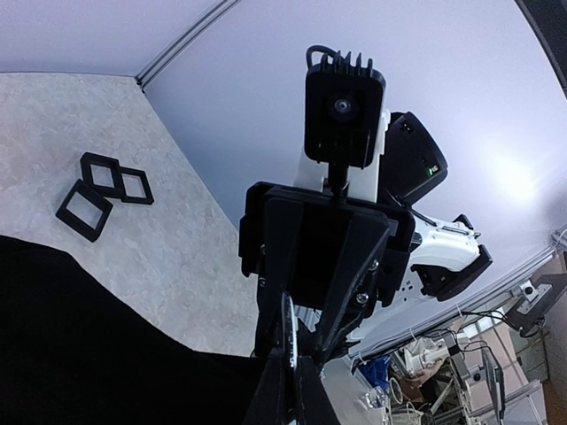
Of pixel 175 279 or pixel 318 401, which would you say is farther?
pixel 175 279

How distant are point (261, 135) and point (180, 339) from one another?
0.502 metres

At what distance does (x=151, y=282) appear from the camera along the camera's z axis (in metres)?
0.439

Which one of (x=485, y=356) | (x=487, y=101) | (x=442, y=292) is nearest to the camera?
(x=442, y=292)

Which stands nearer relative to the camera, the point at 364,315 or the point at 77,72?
the point at 364,315

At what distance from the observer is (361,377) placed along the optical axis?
84.3 cm

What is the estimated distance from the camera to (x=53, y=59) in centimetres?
42.7

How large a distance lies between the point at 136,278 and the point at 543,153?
0.930 metres

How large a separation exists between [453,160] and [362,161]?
2.090 feet

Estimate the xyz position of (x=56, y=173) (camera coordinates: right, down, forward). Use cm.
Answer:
(-33.3, -5.2, 37.2)

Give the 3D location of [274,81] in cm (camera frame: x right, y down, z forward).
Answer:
(-2.1, -30.6, 69.8)

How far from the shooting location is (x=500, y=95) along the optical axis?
1.915ft

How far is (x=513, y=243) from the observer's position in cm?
67.1

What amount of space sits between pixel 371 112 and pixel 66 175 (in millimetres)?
447

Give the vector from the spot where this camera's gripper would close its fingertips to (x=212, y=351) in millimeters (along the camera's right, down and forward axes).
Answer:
(-115, 177, 369)

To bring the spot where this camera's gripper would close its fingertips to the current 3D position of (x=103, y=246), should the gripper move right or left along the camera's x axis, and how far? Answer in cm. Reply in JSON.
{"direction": "left", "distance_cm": 25.8}

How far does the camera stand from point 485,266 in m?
0.390

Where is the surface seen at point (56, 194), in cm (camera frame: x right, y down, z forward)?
(-32.0, -2.2, 35.8)

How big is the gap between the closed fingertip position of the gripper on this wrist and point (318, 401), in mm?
28

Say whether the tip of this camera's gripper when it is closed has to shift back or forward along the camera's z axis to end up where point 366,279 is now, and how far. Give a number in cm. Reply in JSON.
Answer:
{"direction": "forward", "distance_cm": 6.1}

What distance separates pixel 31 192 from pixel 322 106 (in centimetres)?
40.0

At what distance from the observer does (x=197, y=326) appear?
1.540 feet

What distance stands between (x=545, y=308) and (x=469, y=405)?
3.275 m

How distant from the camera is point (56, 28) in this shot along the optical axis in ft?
1.200

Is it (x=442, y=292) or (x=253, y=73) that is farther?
(x=253, y=73)

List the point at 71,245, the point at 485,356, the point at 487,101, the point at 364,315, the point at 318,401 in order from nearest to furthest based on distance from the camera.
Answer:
the point at 318,401 < the point at 364,315 < the point at 71,245 < the point at 487,101 < the point at 485,356

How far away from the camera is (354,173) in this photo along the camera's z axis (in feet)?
0.571
